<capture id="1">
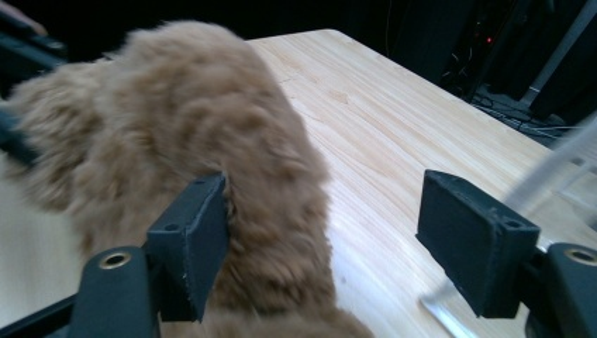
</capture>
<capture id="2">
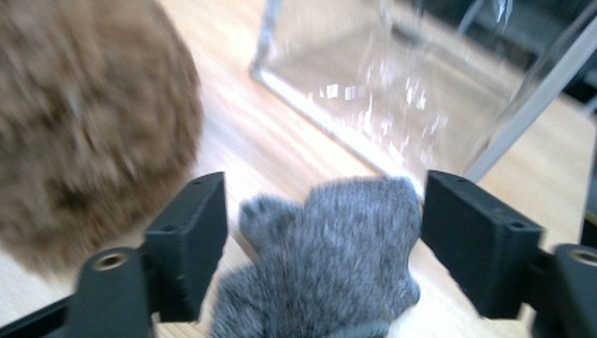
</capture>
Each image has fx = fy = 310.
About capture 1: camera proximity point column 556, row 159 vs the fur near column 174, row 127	the fur near column 174, row 127
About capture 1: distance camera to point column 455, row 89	68 inches
